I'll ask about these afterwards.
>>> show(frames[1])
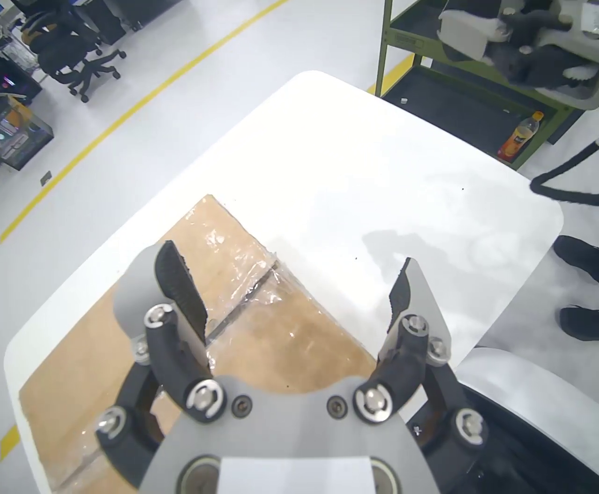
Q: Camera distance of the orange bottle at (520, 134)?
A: about 74.7 centimeters
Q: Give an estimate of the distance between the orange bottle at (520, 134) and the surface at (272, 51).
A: about 167.8 centimeters
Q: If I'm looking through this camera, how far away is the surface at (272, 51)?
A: about 160.4 centimeters
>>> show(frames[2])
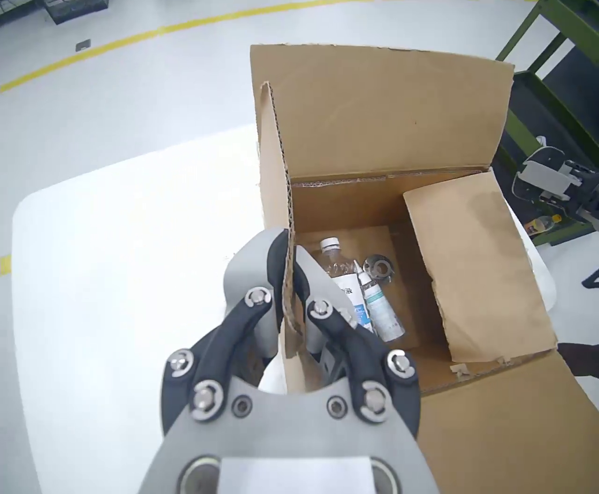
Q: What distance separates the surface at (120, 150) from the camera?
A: about 118.3 centimeters
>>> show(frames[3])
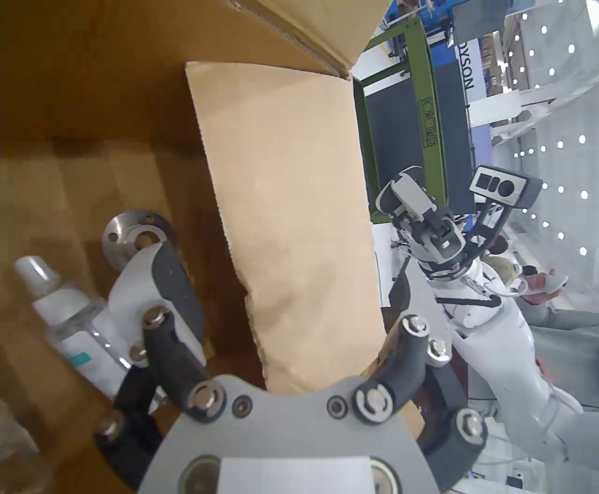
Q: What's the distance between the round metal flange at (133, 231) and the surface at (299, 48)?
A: about 17.4 centimeters
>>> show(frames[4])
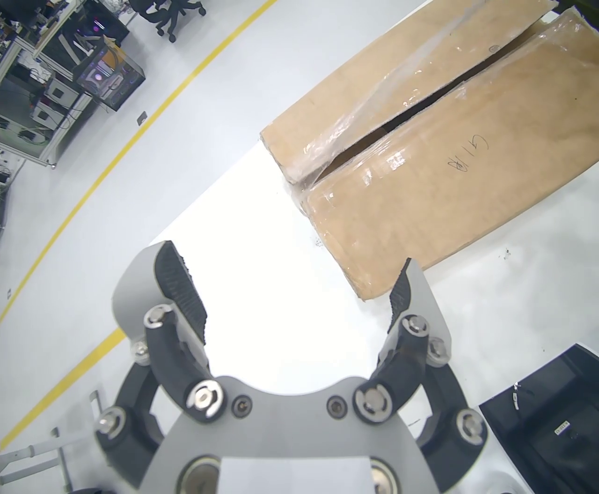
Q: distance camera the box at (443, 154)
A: about 19.4 centimeters
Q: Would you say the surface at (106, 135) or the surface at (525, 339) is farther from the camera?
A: the surface at (106, 135)
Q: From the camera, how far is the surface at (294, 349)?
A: about 38.0 centimeters
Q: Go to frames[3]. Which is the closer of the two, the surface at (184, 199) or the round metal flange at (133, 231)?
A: the round metal flange at (133, 231)
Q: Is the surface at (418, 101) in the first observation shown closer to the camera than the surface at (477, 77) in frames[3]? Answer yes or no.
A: yes
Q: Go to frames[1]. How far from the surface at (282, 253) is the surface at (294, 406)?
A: about 32.6 centimeters
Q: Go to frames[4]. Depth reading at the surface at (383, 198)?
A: about 20.7 centimeters
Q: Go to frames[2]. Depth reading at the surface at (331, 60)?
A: about 19.0 centimeters
